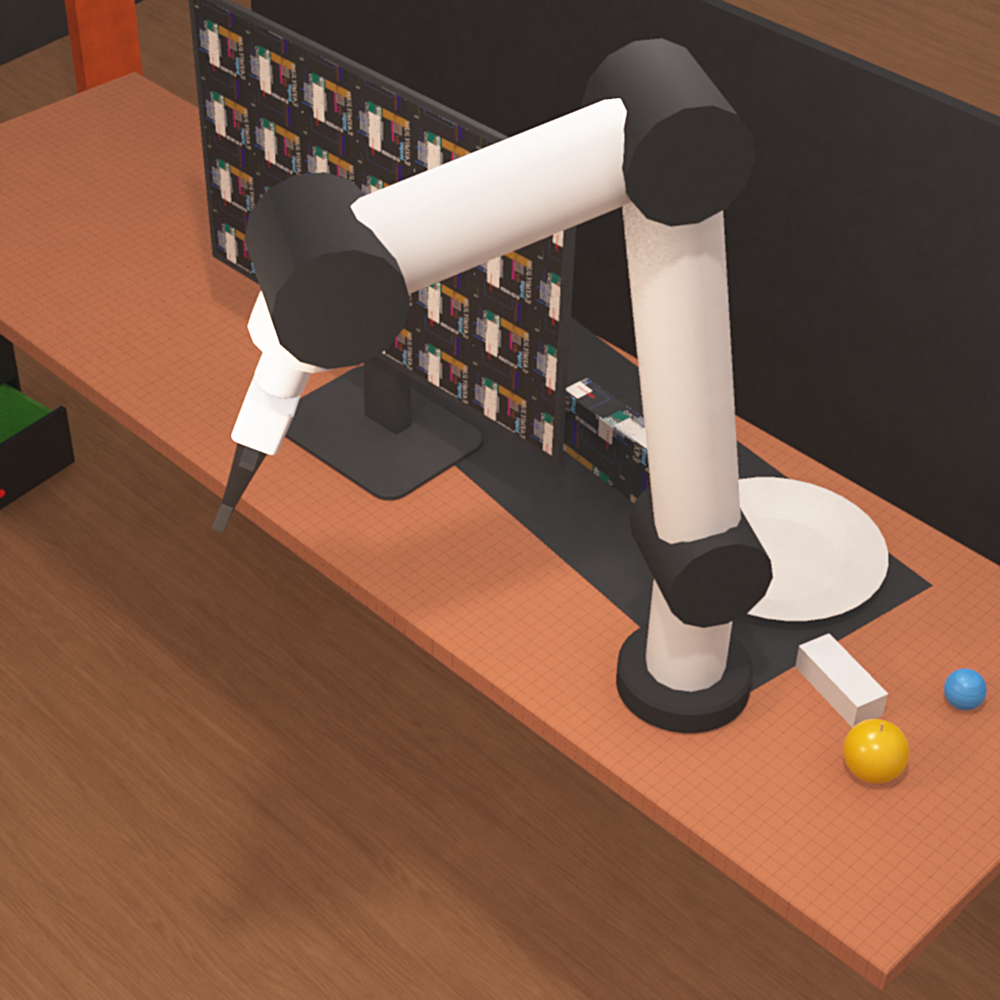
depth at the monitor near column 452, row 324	1.98 meters
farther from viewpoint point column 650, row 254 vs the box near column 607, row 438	the box near column 607, row 438
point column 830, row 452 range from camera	2.52 meters
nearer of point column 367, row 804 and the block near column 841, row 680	the block near column 841, row 680
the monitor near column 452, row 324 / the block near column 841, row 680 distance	0.56 meters
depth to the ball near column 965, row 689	1.85 meters
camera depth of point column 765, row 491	2.11 meters
